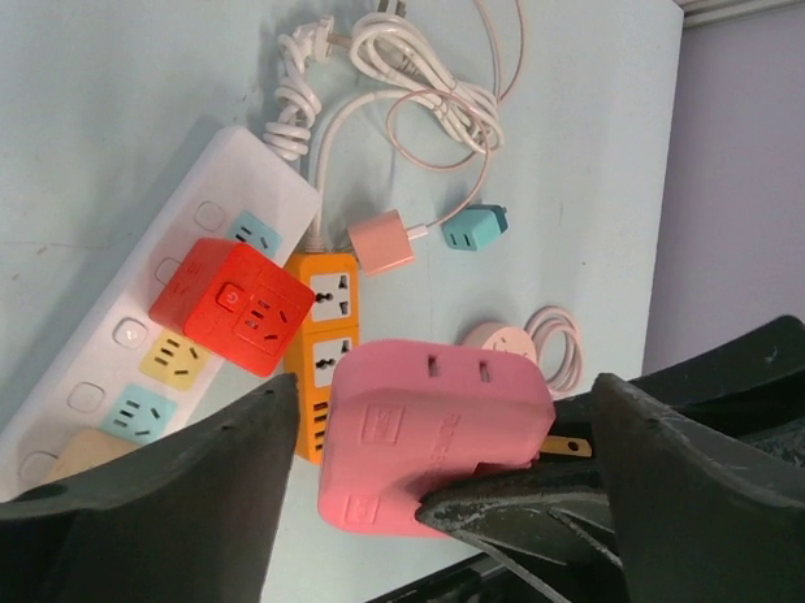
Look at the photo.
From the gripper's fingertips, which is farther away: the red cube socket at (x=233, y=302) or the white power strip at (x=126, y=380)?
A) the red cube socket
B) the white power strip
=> B)
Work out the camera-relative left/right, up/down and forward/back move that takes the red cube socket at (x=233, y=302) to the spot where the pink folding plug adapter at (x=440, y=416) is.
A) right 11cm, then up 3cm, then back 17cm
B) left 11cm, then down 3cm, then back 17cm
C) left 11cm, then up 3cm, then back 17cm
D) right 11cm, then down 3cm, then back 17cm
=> D)
